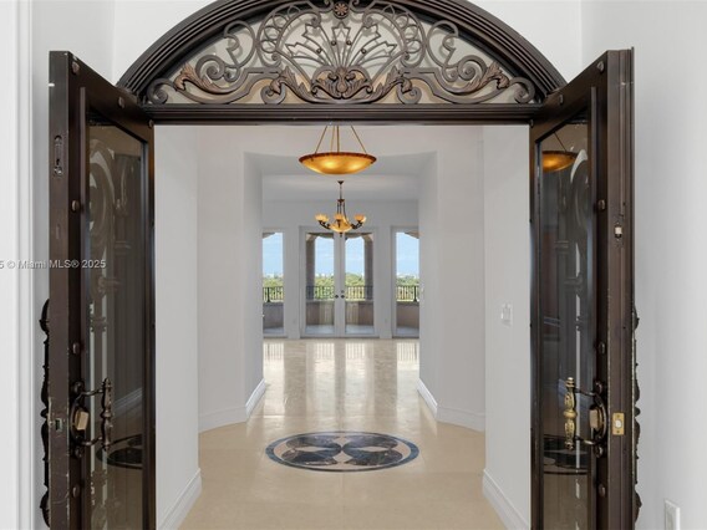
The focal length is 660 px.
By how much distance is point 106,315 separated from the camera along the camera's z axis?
7.44 feet

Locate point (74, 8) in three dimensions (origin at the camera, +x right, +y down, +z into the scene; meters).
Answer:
(-1.00, -0.92, 2.34)

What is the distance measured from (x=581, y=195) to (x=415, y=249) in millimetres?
11317

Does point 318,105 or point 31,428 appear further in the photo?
point 318,105

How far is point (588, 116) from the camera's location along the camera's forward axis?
2.09 m

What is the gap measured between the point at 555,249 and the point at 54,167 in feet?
5.76

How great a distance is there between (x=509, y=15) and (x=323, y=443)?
3887 millimetres

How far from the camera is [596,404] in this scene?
2016 millimetres

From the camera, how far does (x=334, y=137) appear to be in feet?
21.7

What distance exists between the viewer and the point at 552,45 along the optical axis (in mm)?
2698

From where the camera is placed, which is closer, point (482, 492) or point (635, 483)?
point (635, 483)

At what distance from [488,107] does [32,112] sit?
1.63 meters

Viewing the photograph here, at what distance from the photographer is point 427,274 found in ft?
23.5

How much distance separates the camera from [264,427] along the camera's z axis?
19.9 ft

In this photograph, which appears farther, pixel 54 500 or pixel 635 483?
pixel 635 483

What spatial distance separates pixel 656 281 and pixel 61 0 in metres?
2.24

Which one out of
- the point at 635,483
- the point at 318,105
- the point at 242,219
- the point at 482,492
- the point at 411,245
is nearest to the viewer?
the point at 635,483

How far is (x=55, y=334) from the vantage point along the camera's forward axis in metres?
1.84

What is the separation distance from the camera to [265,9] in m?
2.63

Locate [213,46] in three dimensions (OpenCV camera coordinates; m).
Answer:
(-0.60, -0.93, 2.81)

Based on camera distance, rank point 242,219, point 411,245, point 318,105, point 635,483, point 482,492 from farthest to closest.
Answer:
point 411,245
point 242,219
point 482,492
point 318,105
point 635,483

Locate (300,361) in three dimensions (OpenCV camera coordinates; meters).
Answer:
(-0.83, 1.51, 10.34)

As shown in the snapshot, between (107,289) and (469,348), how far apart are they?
455 centimetres
